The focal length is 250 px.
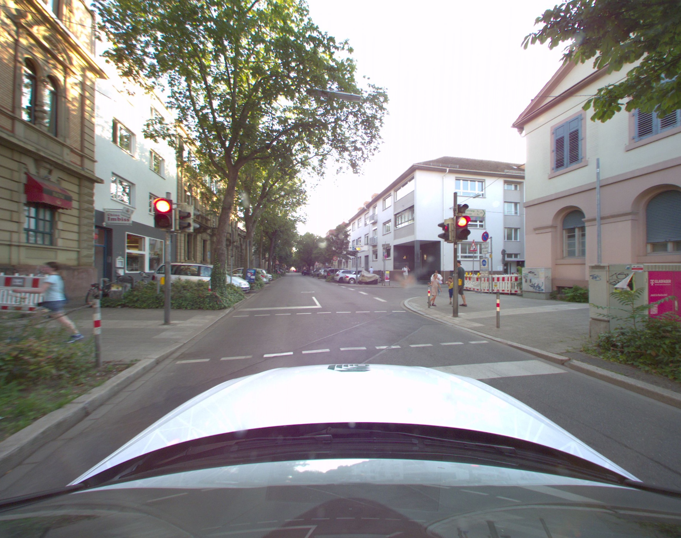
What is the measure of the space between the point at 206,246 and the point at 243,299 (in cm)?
1794

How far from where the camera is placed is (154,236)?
54.1 feet

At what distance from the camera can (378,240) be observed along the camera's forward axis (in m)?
33.4

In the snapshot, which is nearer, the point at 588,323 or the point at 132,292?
the point at 588,323

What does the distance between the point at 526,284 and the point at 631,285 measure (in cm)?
828

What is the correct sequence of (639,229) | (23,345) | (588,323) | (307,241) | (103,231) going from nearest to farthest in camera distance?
1. (23,345)
2. (588,323)
3. (639,229)
4. (103,231)
5. (307,241)

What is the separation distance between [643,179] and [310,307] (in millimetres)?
12077

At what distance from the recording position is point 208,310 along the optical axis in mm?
8814

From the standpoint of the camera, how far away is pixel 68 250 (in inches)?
397

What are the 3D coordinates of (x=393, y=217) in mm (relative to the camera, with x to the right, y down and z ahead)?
(5403, -5573, 28738)

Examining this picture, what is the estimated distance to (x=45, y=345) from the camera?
3.05 m

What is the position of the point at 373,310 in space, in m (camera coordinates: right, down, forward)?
(1.02, 1.53, 9.31)

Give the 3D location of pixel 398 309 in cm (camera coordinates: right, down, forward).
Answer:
(200, 156, 960)

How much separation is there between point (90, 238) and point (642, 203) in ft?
69.4

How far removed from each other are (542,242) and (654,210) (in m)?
3.58

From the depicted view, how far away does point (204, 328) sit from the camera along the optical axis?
6.57 metres

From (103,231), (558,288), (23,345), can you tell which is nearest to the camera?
(23,345)

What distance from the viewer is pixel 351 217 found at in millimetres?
46148

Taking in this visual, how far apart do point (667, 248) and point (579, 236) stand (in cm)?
272

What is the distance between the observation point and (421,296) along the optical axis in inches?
531

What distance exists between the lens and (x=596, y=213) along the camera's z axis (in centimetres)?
944

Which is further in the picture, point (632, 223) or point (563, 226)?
point (563, 226)

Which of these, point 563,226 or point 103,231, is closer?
point 563,226
